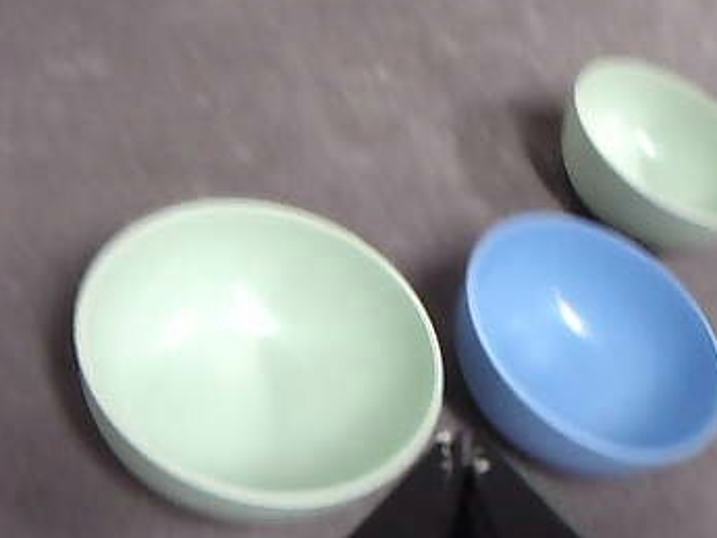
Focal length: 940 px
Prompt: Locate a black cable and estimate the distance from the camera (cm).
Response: no black cable in this image

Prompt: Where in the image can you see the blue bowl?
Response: (593, 343)

